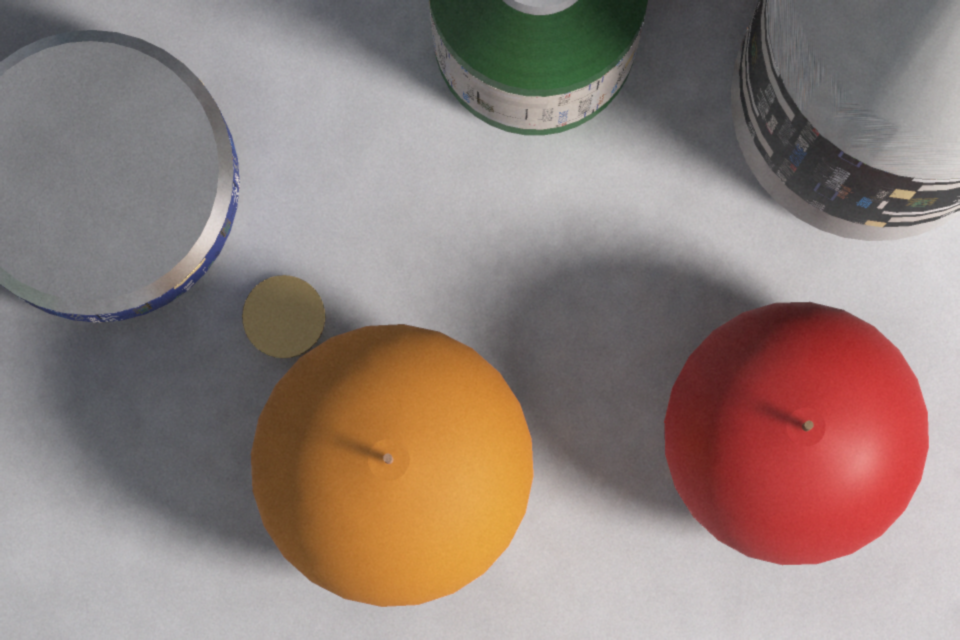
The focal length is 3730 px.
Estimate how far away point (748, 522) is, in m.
1.07
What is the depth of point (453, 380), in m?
1.06
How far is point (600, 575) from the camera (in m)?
1.12
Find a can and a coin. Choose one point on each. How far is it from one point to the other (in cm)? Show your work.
Can: at (109, 176), depth: about 110.0 cm
Coin: at (283, 316), depth: about 112.9 cm
Gap across the image: about 6.5 cm
Depth gap = 112.9 - 110.0 = 2.9 cm
Distance = sqrt(gap across the image^2 + depth gap^2) = sqrt(6.5^2 + 2.9^2) = 7.1 cm
